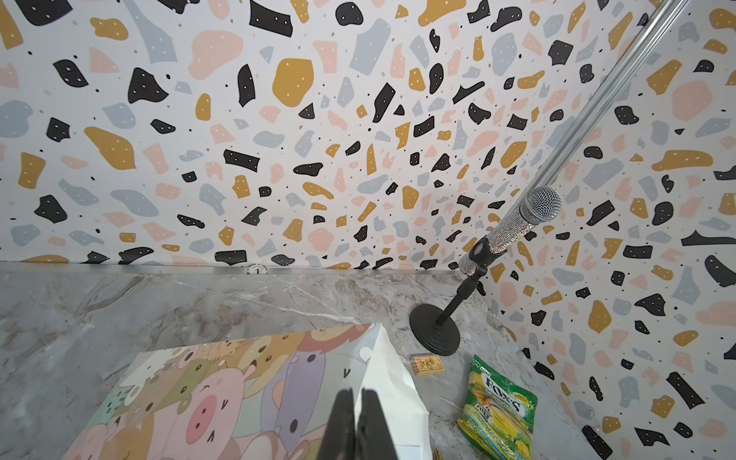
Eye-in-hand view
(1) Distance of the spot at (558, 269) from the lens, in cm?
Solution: That's 71.6 cm.
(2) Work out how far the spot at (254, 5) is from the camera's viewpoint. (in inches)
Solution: I'd say 14.2 in.
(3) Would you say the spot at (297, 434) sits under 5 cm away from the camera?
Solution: no
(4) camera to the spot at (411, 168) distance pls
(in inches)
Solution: The depth is 23.7 in.
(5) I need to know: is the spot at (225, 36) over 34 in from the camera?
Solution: no
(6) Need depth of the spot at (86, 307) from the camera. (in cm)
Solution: About 40.3 cm from the camera.
